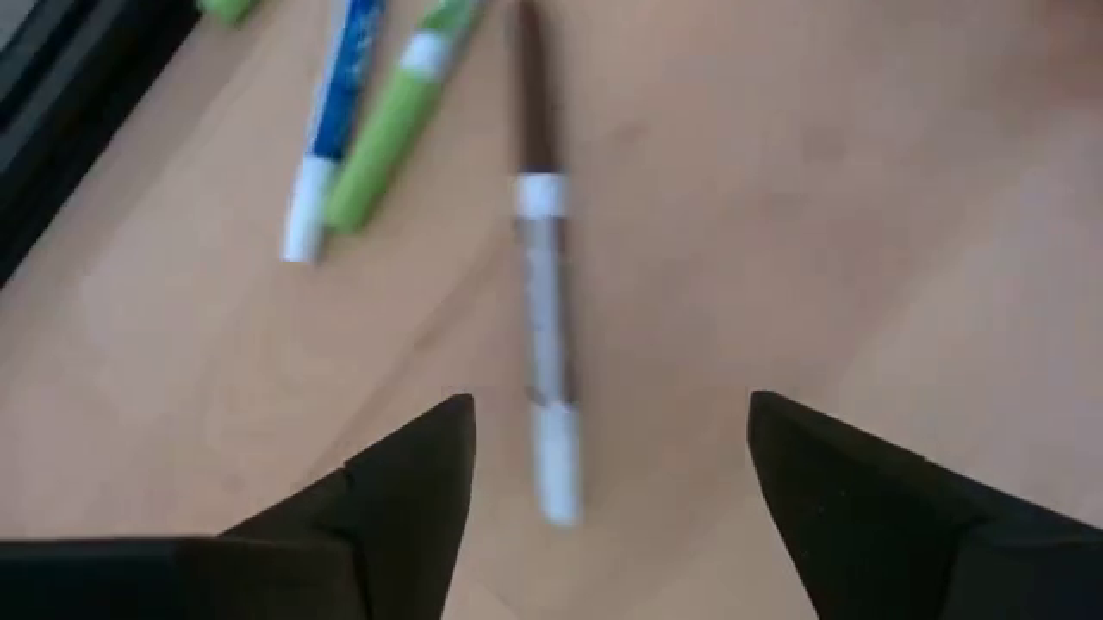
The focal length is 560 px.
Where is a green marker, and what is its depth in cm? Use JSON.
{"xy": [395, 128], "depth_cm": 14.8}
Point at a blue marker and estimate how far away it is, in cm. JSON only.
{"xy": [331, 119], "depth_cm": 14.8}
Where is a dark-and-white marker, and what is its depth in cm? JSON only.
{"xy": [543, 310], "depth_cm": 14.8}
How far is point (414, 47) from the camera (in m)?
0.15
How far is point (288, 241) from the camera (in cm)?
15.3
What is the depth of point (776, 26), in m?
0.14
